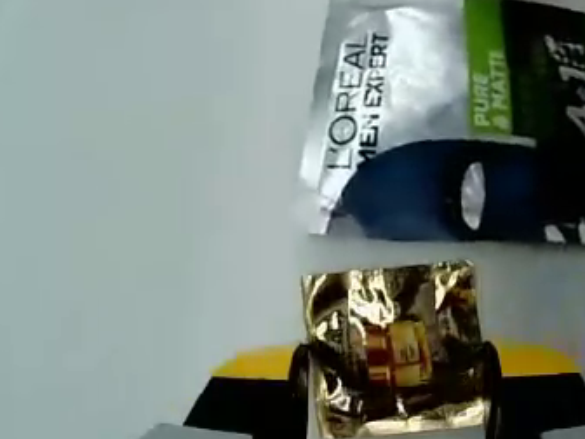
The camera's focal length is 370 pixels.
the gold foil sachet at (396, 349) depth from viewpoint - 4.8 inches
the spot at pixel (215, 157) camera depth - 6.2 inches
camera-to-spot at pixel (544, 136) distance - 4.6 inches
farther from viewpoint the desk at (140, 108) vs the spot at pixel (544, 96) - The desk at (140, 108)
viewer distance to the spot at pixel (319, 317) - 5.2 inches
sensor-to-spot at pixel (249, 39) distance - 6.4 inches
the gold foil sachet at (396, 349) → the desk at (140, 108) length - 6.4 inches
